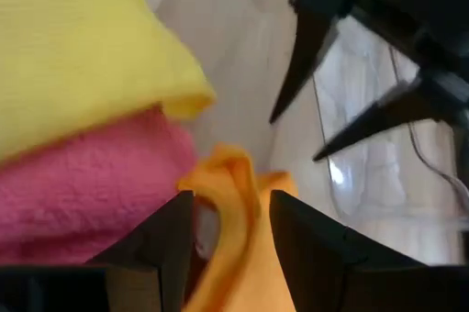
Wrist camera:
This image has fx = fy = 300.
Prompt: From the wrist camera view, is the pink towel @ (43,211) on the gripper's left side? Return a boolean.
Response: true

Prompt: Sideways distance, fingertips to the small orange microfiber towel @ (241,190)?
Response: right: 3 mm

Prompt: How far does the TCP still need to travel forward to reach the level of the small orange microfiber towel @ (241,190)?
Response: around 14 mm

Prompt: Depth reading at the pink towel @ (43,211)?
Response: around 80 mm

